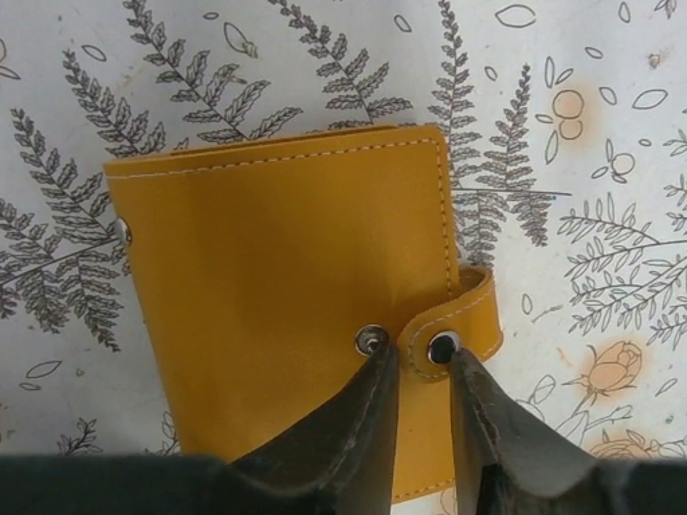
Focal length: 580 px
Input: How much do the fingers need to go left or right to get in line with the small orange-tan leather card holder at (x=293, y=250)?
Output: left by 1.2 inches
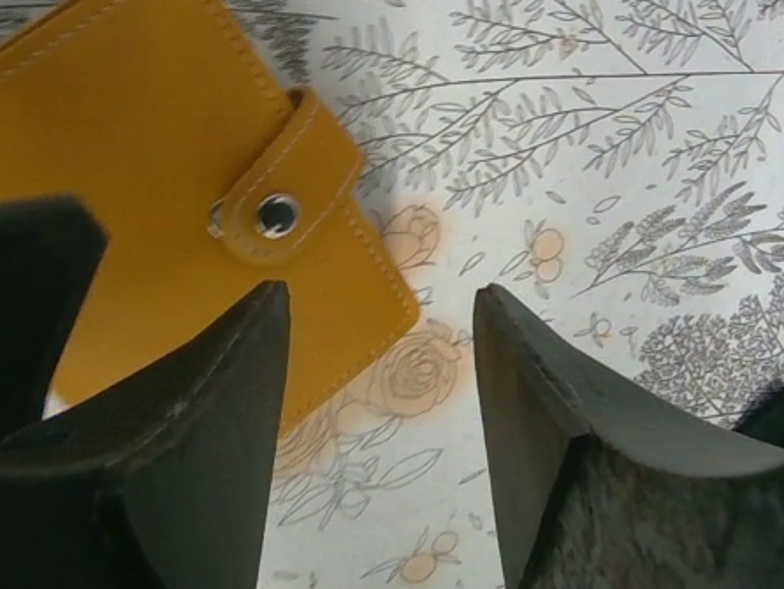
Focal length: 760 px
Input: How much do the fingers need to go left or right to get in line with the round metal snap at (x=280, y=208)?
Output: left by 0.8 inches
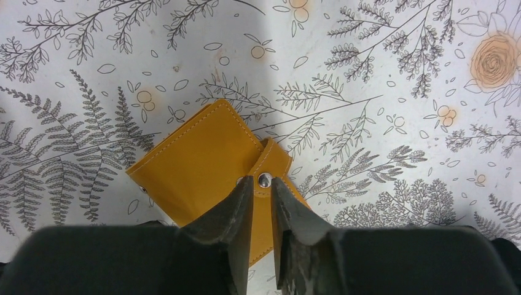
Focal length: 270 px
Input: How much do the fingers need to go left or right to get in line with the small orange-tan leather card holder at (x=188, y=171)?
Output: left by 1.8 inches
